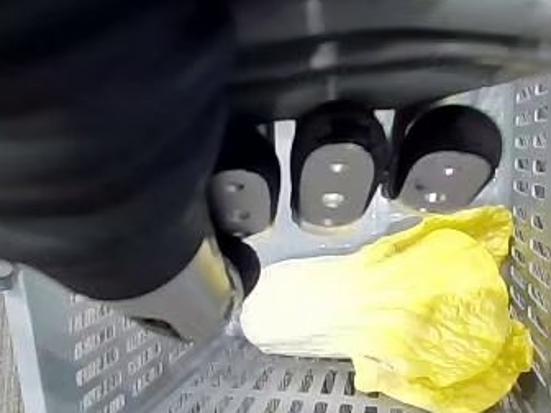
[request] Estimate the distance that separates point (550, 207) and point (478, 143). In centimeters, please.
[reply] I get 22.3 cm.
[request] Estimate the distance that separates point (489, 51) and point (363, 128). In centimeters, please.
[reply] I get 2.3 cm.
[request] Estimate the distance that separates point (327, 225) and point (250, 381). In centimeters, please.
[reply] I get 26.1 cm.
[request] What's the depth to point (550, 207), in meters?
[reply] The depth is 0.286 m.
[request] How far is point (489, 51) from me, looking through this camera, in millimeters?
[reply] Approximately 73 mm.
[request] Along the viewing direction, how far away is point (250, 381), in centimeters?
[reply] About 33.8 cm from the camera.
